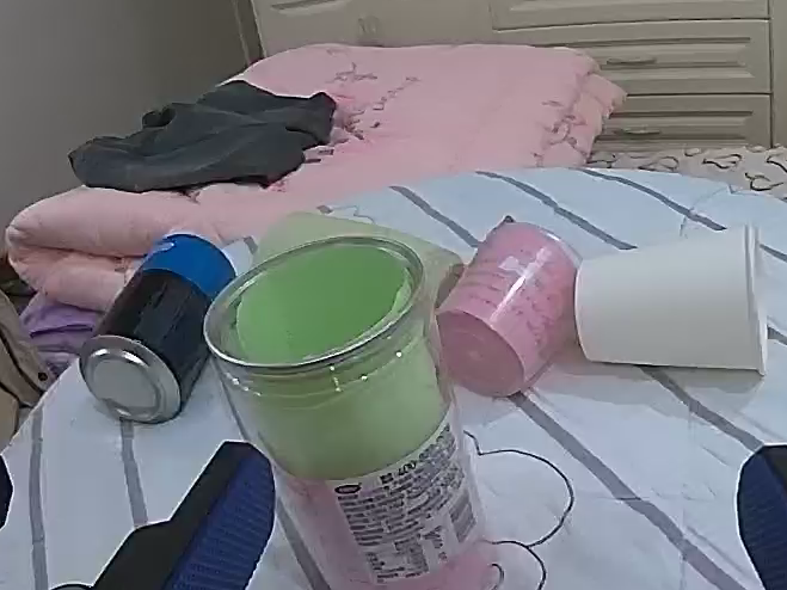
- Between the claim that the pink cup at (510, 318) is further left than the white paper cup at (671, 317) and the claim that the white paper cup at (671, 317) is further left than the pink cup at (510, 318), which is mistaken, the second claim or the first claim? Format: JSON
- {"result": "the second claim"}
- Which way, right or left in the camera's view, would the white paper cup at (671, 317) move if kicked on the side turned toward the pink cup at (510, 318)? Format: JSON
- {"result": "right"}
